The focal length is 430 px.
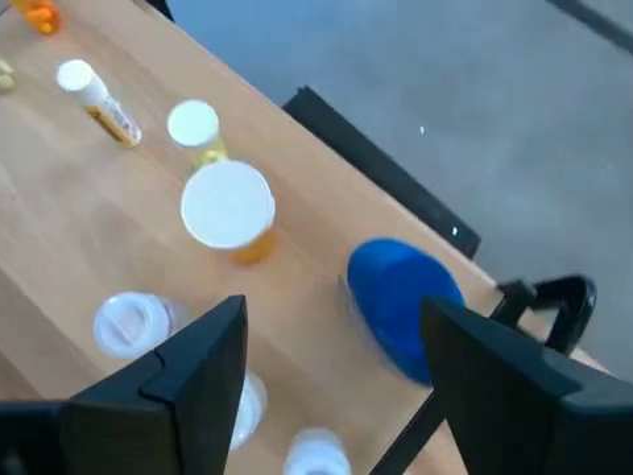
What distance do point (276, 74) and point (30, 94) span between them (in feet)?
3.977

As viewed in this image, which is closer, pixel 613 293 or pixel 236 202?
pixel 236 202

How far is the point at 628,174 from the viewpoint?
137.0 centimetres

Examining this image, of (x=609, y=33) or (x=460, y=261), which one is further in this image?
(x=609, y=33)

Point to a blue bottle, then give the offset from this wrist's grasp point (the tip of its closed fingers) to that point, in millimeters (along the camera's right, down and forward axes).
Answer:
(400, 302), offset (28, 7, 65)

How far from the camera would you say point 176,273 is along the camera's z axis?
26.5 centimetres

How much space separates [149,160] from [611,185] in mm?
1493

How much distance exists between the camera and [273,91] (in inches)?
55.19

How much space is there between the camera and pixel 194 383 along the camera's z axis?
65mm

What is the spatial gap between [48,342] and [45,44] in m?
0.264

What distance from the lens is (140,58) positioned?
0.298 metres

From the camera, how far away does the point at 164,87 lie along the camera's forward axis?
0.964 feet

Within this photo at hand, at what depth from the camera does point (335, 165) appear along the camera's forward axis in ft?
0.936

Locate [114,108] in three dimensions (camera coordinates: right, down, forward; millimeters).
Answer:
(-120, -76, 246)

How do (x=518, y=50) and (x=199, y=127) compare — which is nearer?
(x=199, y=127)

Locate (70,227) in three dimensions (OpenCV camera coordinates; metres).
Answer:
(-0.160, -0.006, 0.269)

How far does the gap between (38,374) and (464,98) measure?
1397 millimetres

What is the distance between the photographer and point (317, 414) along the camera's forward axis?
9.84 inches
